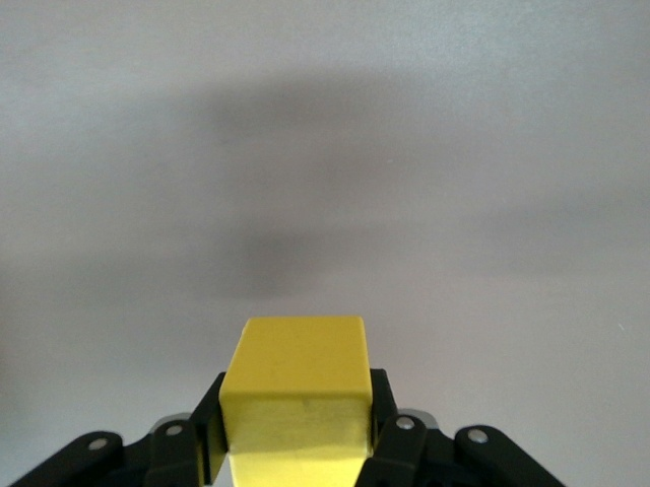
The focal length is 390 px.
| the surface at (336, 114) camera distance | 271 mm |
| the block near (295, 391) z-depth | 123 mm |
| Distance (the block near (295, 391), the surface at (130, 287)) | 285 mm |
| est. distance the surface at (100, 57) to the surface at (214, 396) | 262 mm |
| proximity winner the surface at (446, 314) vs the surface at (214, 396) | the surface at (214, 396) |
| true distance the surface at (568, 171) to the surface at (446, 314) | 138 mm |
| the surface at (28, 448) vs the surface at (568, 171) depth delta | 200 mm |
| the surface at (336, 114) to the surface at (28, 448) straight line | 532 mm |
